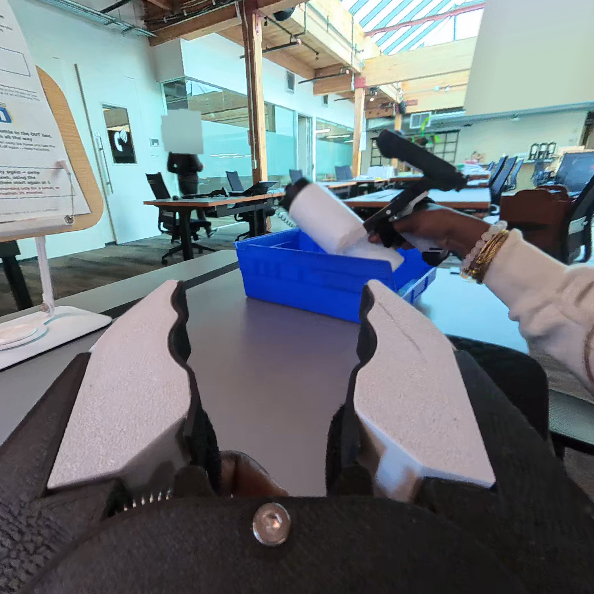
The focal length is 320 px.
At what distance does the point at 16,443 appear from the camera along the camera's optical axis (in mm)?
60

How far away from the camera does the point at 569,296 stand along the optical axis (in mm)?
364

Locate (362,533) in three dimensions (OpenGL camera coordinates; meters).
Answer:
(0.010, -0.036, -0.048)

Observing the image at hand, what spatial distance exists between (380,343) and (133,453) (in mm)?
66

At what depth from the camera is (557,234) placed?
1.814 meters

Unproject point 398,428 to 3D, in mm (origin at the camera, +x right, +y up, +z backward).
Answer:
(21, -28, -69)

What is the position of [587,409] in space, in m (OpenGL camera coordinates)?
(0.363, -0.144, -0.428)

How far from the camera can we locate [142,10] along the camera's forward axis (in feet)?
15.193

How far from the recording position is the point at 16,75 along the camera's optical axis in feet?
1.348

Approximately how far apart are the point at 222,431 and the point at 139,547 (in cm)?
24.4

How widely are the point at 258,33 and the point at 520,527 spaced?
18.075ft

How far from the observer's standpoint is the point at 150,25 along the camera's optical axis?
473.7 centimetres

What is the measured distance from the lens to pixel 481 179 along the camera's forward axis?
113.66 inches

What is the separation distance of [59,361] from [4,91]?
1.184ft

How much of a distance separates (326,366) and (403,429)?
0.306 metres

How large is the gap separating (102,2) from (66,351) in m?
5.838

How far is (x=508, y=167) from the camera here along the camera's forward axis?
3292 mm

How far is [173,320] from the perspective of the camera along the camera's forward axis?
9.7cm
